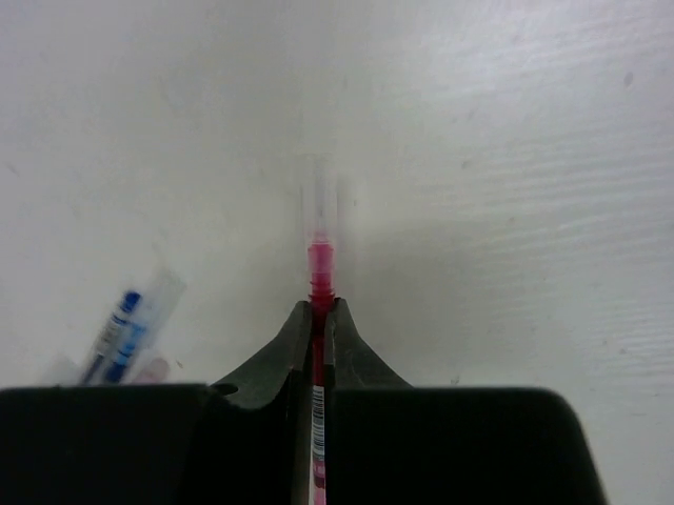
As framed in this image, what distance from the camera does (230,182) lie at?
180 mm

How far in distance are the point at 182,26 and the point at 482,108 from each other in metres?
0.126

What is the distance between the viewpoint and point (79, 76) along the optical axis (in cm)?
18.5

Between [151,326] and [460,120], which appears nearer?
[460,120]

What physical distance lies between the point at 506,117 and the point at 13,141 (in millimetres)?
225

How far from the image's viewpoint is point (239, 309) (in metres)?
0.191

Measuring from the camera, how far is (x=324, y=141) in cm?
16.8

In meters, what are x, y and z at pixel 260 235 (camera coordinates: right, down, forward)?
(-0.034, -0.009, 0.182)

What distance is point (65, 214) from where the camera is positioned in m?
0.201

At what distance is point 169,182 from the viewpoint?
186mm

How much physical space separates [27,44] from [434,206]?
197 mm

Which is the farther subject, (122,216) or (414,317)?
(122,216)

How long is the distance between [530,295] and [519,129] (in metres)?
0.063

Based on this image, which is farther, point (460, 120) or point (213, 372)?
point (213, 372)

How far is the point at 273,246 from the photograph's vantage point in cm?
18.1

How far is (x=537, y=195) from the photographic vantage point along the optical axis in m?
0.155

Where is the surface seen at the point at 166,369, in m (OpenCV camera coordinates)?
(-0.086, 0.057, 0.206)

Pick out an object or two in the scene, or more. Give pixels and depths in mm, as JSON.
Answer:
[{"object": "red pen", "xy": [318, 268], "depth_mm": 169}, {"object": "blue pen", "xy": [129, 342], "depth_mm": 203}]
